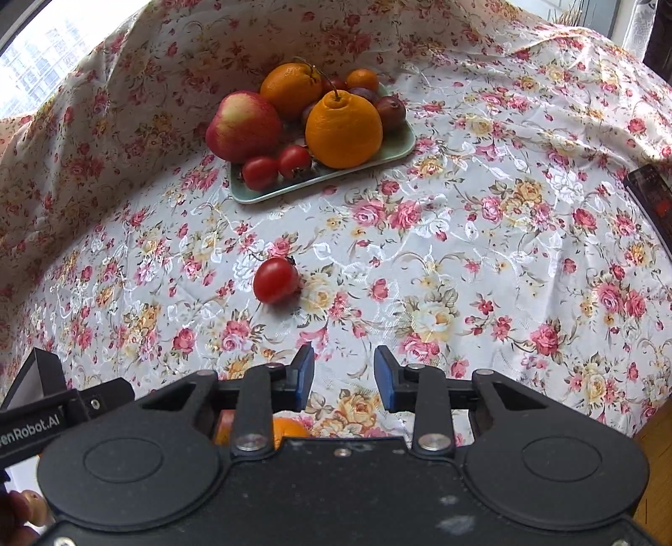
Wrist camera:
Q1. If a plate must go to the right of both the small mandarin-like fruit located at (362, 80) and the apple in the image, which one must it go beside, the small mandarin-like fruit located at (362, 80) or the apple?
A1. the small mandarin-like fruit

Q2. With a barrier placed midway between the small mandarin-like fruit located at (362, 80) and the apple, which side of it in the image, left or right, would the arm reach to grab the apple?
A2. left

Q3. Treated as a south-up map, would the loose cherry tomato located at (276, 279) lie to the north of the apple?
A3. yes

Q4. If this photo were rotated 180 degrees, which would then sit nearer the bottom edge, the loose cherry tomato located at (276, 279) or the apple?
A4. the apple

